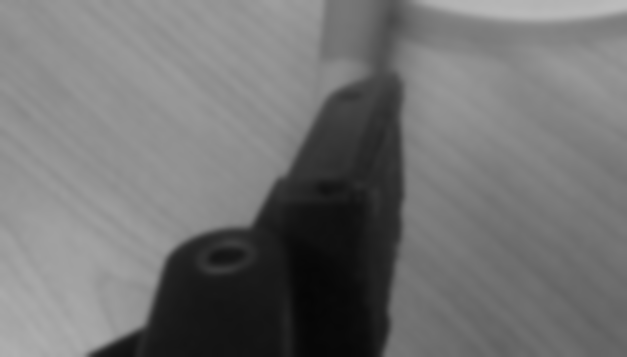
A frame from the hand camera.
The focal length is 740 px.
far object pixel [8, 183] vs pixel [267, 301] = pixel [8, 183]
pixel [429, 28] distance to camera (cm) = 21.5
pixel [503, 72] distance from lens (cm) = 20.9
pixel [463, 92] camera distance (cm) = 20.9
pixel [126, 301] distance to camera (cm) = 20.4
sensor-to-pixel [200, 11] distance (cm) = 22.8
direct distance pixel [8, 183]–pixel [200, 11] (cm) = 7.1
